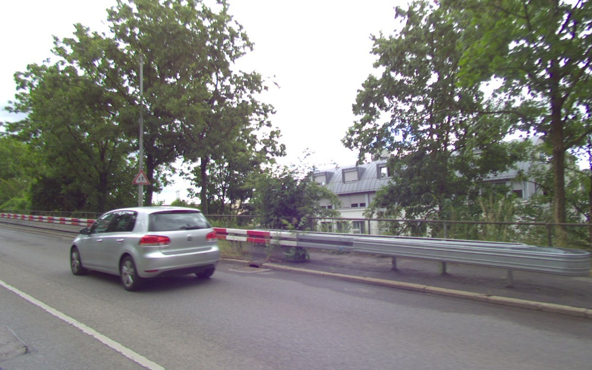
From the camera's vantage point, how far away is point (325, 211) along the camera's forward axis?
12458 mm

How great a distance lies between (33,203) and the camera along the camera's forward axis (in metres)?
33.5

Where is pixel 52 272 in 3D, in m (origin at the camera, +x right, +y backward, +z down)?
(-5.88, -9.02, 2.04)

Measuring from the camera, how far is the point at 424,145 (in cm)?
1684

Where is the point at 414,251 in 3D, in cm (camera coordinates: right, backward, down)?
(221, -691, 121)

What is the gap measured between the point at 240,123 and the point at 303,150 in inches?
210

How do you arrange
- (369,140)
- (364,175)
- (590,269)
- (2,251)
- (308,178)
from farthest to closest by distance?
(364,175)
(369,140)
(2,251)
(308,178)
(590,269)

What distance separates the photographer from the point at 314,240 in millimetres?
8612

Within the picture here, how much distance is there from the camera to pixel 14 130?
97.0 ft

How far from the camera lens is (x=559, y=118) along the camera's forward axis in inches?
356

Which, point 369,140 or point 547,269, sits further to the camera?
point 369,140

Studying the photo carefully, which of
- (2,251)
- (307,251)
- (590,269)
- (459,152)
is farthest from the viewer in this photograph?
(459,152)

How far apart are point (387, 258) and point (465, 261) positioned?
9.15 ft

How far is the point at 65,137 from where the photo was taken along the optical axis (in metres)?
23.9

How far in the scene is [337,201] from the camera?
41.3 ft

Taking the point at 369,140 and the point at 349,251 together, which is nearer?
the point at 349,251

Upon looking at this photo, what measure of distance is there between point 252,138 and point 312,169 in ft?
54.4

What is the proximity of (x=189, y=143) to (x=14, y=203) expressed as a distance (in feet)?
94.0

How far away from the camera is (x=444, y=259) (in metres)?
6.43

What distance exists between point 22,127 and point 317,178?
29352mm

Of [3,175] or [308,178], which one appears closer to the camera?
[308,178]

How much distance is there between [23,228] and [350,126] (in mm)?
22788

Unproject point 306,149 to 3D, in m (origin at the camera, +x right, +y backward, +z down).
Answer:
(0.33, -11.82, -1.10)
